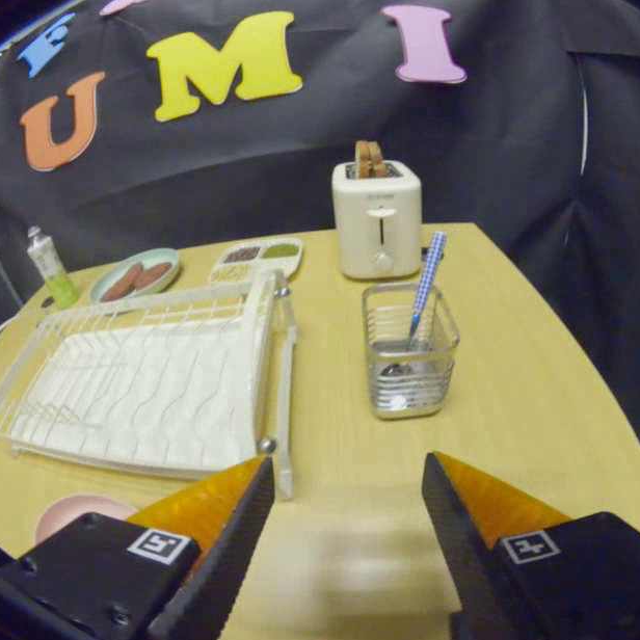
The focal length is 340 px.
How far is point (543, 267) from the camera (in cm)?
84.5
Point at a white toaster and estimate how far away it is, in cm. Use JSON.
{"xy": [378, 202], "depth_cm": 41.0}
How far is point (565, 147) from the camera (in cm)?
60.0
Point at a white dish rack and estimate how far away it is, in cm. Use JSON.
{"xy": [133, 387], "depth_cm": 33.6}
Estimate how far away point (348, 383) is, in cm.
34.4
